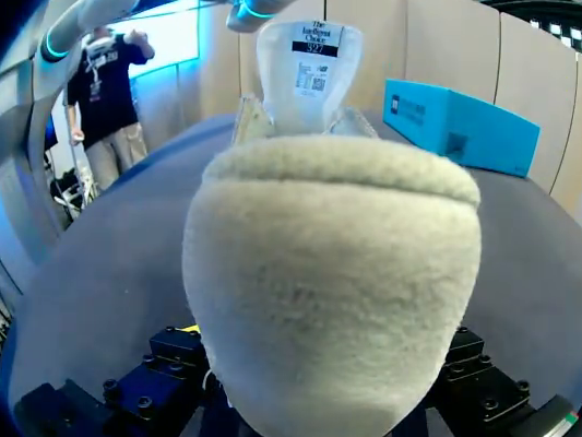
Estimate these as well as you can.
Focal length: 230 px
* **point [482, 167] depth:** 13.2 inches
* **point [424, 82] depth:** 53.7 inches
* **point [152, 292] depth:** 6.1 inches
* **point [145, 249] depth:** 7.8 inches
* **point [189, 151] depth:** 18.0 inches
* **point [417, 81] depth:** 54.6 inches
